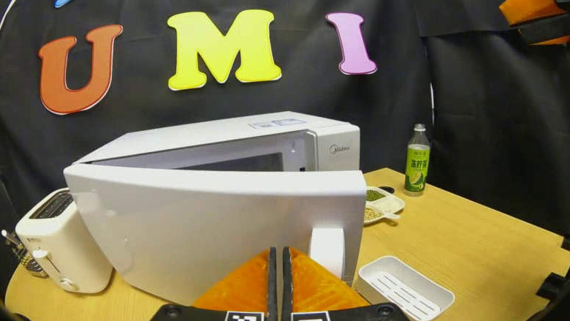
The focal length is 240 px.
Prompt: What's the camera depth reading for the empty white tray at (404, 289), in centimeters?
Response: 25.9

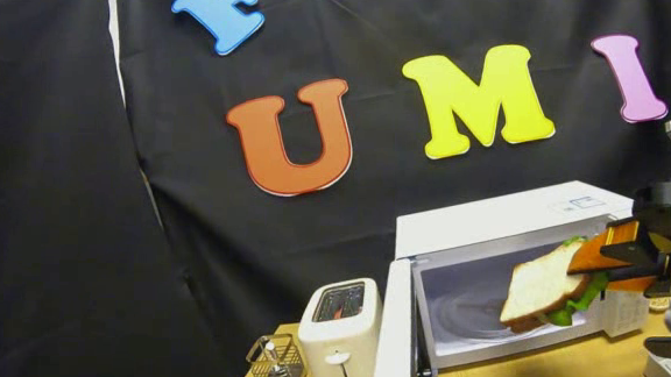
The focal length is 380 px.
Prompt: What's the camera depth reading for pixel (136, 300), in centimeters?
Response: 73.7

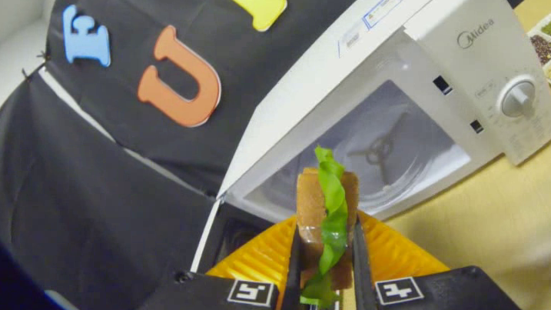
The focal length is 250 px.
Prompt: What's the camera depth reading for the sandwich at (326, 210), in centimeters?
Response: 11.9

